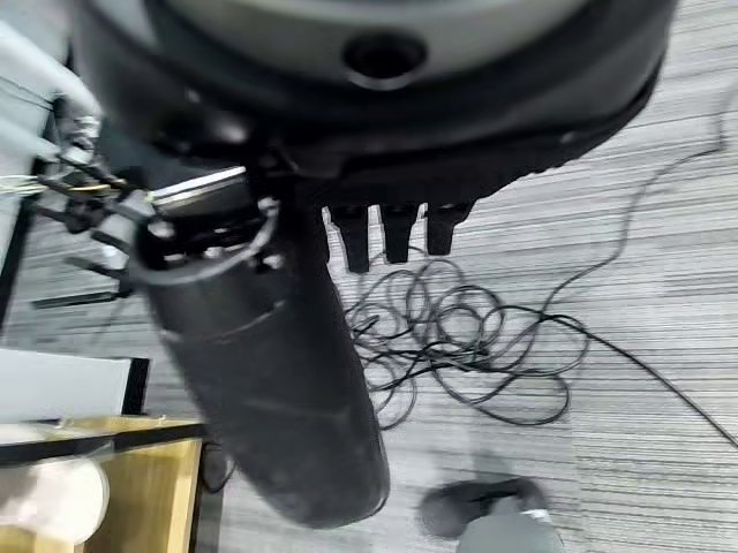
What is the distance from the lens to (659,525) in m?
0.436

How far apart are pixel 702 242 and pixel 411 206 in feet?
2.035

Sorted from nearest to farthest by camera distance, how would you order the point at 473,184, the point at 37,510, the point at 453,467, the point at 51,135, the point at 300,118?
the point at 300,118
the point at 473,184
the point at 37,510
the point at 453,467
the point at 51,135

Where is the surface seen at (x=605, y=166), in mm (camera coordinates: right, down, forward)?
(391, -201, 572)

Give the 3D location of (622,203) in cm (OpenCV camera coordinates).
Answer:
(40.0, -13.4, 54.7)

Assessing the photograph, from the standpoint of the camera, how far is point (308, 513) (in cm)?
8.1

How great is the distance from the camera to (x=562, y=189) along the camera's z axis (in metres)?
0.583

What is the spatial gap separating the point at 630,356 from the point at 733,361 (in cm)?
12.0

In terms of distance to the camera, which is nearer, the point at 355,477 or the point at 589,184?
the point at 355,477

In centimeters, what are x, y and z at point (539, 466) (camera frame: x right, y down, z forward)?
(24.1, 25.2, 49.1)

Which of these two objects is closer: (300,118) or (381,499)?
(300,118)

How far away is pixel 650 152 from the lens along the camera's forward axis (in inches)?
21.91

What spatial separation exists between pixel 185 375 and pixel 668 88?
82.2cm

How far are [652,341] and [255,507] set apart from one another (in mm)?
695

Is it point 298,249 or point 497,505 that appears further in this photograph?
point 497,505

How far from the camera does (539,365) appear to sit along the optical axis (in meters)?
0.519

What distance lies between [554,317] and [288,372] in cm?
55.3

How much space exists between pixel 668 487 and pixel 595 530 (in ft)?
0.352

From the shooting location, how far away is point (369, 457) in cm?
8.1

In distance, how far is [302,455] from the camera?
7.1 cm

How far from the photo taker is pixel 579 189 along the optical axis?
57.4cm

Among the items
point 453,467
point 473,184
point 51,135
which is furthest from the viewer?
point 51,135

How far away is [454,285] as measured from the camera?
23.27 inches
